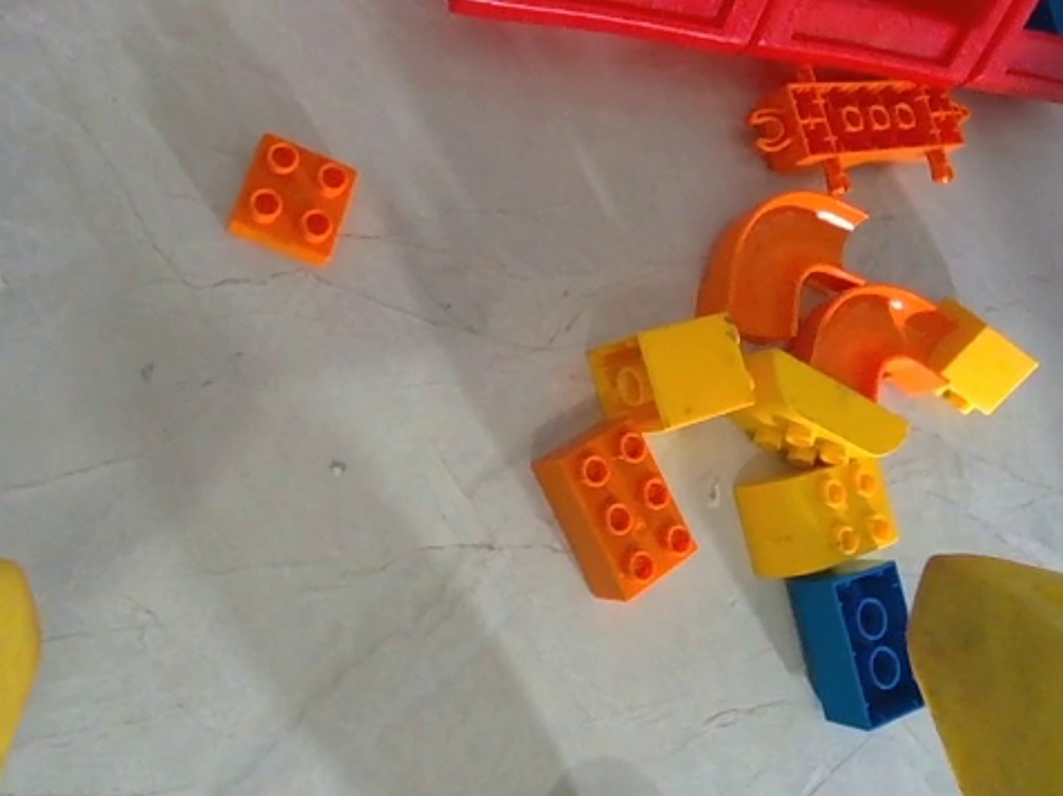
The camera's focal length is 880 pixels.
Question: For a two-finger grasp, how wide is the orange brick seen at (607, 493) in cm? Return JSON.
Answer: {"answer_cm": 3.5}

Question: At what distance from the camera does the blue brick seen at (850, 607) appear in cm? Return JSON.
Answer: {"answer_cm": 29.4}

